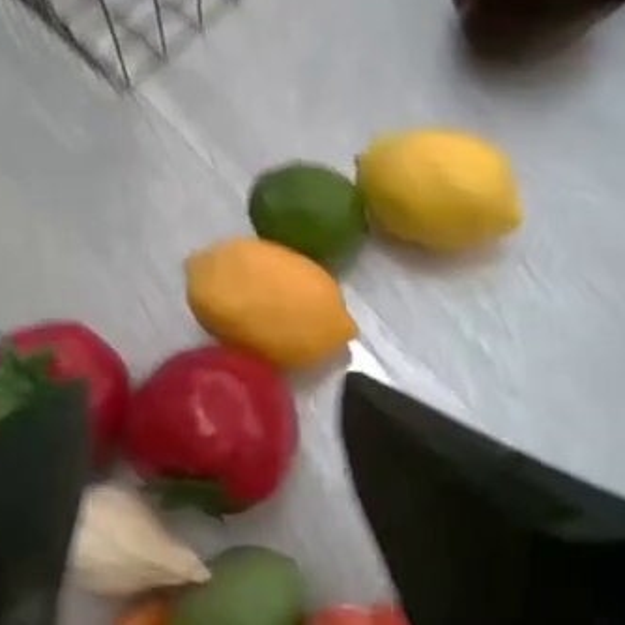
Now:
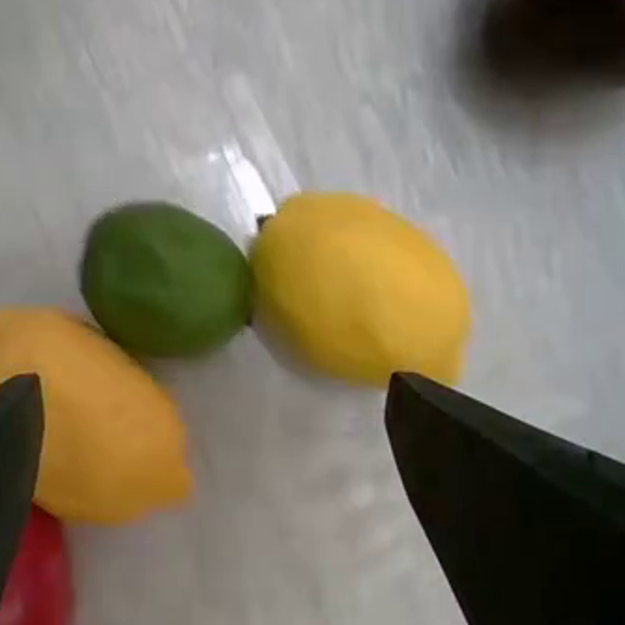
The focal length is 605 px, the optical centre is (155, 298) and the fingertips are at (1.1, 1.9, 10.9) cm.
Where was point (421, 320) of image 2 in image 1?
[480, 171]
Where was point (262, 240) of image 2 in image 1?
[363, 168]
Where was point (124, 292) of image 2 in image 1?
[287, 209]
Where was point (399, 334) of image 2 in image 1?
[469, 181]
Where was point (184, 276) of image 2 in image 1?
[321, 194]
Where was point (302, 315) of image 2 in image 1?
[404, 195]
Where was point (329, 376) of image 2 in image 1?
[431, 231]
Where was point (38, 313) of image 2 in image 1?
[231, 244]
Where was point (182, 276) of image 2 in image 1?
[320, 194]
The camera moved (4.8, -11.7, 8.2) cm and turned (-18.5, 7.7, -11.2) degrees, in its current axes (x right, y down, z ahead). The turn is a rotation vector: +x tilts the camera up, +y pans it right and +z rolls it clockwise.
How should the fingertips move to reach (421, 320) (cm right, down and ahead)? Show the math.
In image 1: (480, 171)
Lens distortion: small
Without the rotation = (480, 171) rotated by (18.5, -7.7, 11.2) degrees = (448, 27)
Shift in y = 27 - 320 = -293 px
Pixels from centre = 27 - 298 = -271 px
Depth = (focal length * move down - pixels from centre * move ahead) / shift = (605 * (-11.7) - (-271) * 8.2) / (-293) = (-7078.5 - (-2222.2)) / (-293) = -4856.3 / (-293) = 16.6 cm
Right of the camera = (x - centre x) * depth / focal length = (421 - 155) * 16.6 / 605 = 7.3 cm
Down from the camera = (y - centre y) * depth / focal length = (320 - 298) * 16.6 / 605 = 0.6 cm
From the fingertips = (right, down, depth) - fingertips = (7.3, 0.6, 16.6) - (1.1, 1.9, 10.9) = (6.2, -1.3, 5.7) cm
Is that point where the fingertips would close? no
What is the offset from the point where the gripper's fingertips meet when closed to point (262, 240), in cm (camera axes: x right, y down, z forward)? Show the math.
In image 1: (363, 168)
Lens distortion: small
Without the rotation = (363, 168) rotated by (18.5, -7.7, 11.2) degrees = (337, -7)
Shift in y = -7 - 240 = -247 px
Pixels from centre = -7 - 298 = -305 px
Depth = (focal length * move down - pixels from centre * move ahead) / shift = (605 * (-11.7) - (-305) * 8.2) / (-247) = (-7078.5 - (-2501)) / (-247) = -4577.5 / (-247) = 18.5 cm
Right of the camera = (x - centre x) * depth / focal length = (262 - 155) * 18.5 / 605 = 3.3 cm
Down from the camera = (y - centre y) * depth / focal length = (240 - 298) * 18.5 / 605 = -1.8 cm
From the fingertips = (right, down, depth) - fingertips = (3.3, -1.8, 18.5) - (1.1, 1.9, 10.9) = (2.2, -3.7, 7.6) cm
Is that point where the fingertips would close? no
